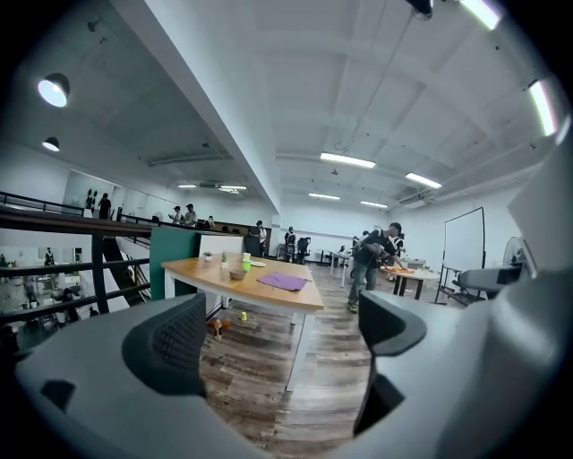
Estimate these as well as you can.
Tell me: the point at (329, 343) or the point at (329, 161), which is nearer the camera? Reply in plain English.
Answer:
In the comparison between the point at (329, 343) and the point at (329, 161), the closer to the camera is the point at (329, 343).
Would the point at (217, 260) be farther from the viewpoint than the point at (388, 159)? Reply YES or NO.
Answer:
NO
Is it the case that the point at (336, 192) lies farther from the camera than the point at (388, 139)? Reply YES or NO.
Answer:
YES
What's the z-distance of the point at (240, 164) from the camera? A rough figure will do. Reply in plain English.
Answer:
The point at (240, 164) is at a depth of 7 ft.
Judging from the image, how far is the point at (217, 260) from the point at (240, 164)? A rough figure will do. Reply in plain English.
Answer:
Measured point to point, the point at (217, 260) and the point at (240, 164) are 5 ft apart.
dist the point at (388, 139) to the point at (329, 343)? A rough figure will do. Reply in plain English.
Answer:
Going straight from the point at (388, 139) to the point at (329, 343) covers 13 ft.
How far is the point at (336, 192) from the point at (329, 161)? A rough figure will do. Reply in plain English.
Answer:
A straight line from the point at (336, 192) to the point at (329, 161) would be 6 ft long.
